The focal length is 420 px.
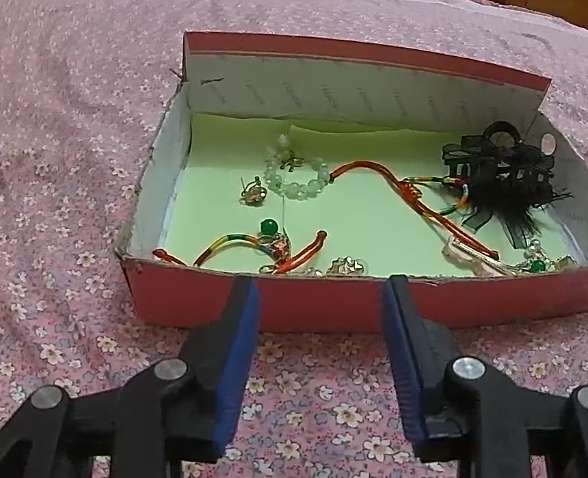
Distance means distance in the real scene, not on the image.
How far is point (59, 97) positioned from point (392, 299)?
401 millimetres

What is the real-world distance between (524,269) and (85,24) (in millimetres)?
588

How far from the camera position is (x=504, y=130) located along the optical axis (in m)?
0.280

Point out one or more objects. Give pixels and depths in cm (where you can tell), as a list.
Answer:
- small earring [251,193]: 26.0 cm
- orange-red cord [392,180]
- red cardboard box [364,301]: 17.4 cm
- multicoloured cord bracelet [254,243]
- pale beaded bracelet [299,182]

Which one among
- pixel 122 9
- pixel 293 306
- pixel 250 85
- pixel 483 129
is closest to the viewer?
pixel 293 306

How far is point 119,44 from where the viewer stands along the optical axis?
17.34 inches

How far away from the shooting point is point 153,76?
0.380 m

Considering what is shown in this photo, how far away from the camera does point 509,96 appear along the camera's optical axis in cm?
27.2

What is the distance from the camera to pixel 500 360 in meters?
0.184

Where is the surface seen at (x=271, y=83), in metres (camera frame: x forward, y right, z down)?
(0.271, -0.016, -0.105)

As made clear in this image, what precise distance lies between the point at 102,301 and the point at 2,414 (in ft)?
0.261

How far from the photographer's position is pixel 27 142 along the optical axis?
285 millimetres

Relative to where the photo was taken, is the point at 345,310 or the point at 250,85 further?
the point at 250,85

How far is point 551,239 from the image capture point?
0.252 meters

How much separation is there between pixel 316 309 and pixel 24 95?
370 mm

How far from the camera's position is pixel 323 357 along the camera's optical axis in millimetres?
190

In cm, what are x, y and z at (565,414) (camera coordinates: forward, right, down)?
(6.4, 5.1, 3.6)

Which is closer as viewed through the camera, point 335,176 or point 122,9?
point 335,176
